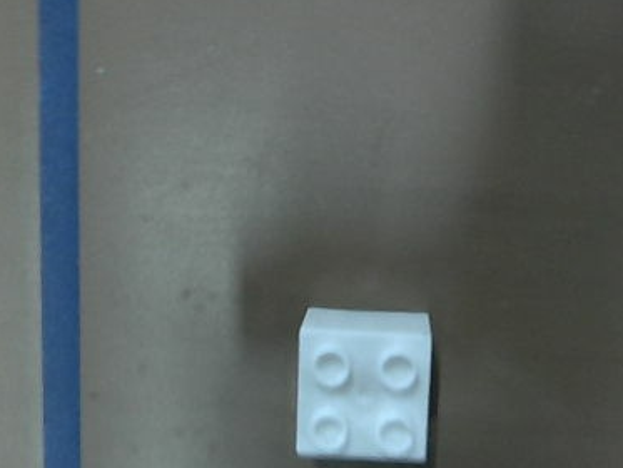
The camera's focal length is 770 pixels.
Along the viewing direction, how far away is pixel [42, 259]?

That's 21.3 cm.

What depth does the camera see pixel [376, 355] at?

Roughly 18.8 cm from the viewpoint.

Give me the direct distance from pixel [376, 355] to pixel [475, 398].

3.6 cm or so.

I want to know how far pixel [186, 311] is from the camera.

About 21.1 cm.

What's the camera's distance to pixel [430, 305]?

20.4 cm, roughly.

what depth is pixel [475, 398] at

Its depth is about 20.6 cm.

